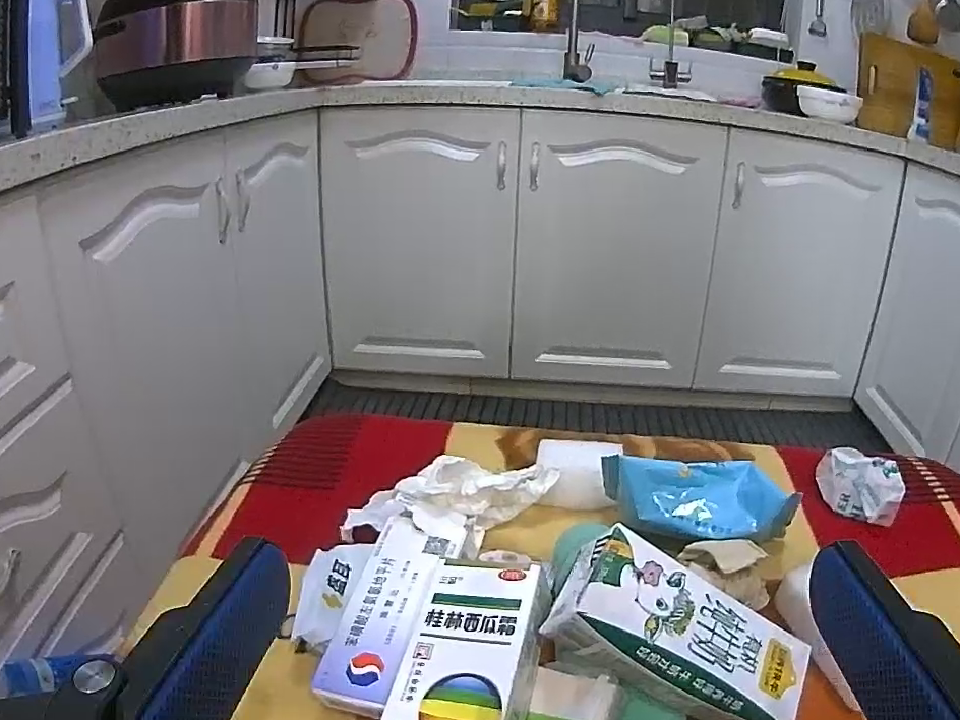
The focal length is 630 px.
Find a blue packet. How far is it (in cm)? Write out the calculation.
Pixel: (668, 498)
Edges: (698, 540), (702, 463)
Apparent size = sqrt((702 - 698)**2 + (540 - 463)**2) = 77 px
Real size ~ 4.4 cm
Distance = focal length * real size / apparent size = 630 * 4.4 / 77 = 36.0 cm
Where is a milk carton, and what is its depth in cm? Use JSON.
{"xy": [635, 612], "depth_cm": 23.2}
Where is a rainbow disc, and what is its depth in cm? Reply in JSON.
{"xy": [459, 714], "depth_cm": 21.4}
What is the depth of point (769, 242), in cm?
138.0
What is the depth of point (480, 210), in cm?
135.4
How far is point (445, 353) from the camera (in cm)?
151.2
